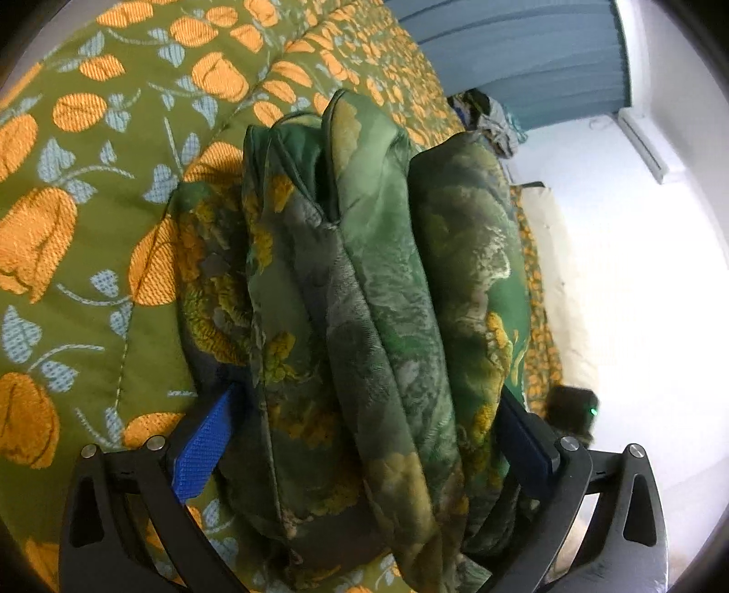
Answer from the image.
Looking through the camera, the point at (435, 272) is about 0.09 m away.
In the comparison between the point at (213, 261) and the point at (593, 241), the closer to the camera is the point at (213, 261).
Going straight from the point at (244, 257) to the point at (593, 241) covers 2.21 m.
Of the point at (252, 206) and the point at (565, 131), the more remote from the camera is the point at (565, 131).
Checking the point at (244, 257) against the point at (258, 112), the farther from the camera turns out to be the point at (258, 112).
